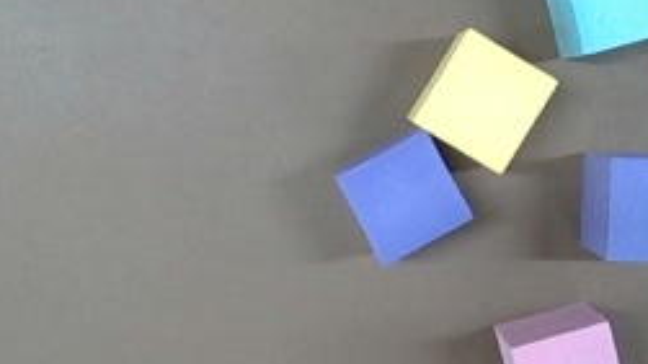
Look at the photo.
Prompt: With y growing downward, would a filter keeping objects whose y is smaller than the y of the yellow block @ (481,101) keep the purple block @ (401,192)?
Response: No.

Prompt: After turning this image 90 degrees to the right, is the yellow block @ (481,101) in the bottom or top half?
Response: Bottom.

